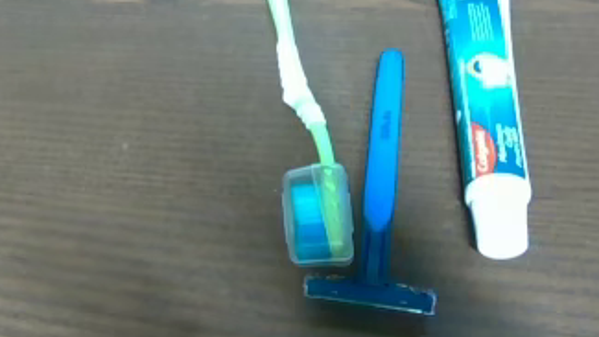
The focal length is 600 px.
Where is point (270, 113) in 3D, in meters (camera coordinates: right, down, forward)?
(-0.013, -0.023, 0.249)

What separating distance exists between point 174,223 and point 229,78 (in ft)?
0.240

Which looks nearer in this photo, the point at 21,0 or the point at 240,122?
the point at 240,122

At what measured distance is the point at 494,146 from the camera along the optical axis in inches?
8.42

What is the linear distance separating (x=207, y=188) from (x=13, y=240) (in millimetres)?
74

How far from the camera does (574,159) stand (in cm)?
23.5

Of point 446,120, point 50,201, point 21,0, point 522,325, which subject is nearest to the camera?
point 522,325

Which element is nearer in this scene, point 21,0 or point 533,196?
point 533,196

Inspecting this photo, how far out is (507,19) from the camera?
25.4 cm

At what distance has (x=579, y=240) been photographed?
0.708 feet

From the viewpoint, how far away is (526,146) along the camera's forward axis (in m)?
0.239

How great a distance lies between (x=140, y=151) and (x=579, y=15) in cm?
20.4

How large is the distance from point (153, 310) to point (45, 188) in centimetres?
7.0

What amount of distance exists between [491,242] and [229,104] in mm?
117

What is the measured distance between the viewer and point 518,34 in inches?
10.70

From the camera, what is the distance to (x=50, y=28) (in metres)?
0.278

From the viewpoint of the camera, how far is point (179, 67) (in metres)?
0.264

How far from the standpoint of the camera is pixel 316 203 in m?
0.212

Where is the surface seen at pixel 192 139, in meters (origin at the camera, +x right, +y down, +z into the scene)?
(-0.044, -0.012, 0.242)

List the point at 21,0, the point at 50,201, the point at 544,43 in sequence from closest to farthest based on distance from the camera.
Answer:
the point at 50,201
the point at 544,43
the point at 21,0

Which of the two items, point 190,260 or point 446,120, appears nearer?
point 190,260

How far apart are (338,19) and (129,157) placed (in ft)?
0.377

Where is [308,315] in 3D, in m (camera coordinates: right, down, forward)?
(0.003, 0.049, 0.201)
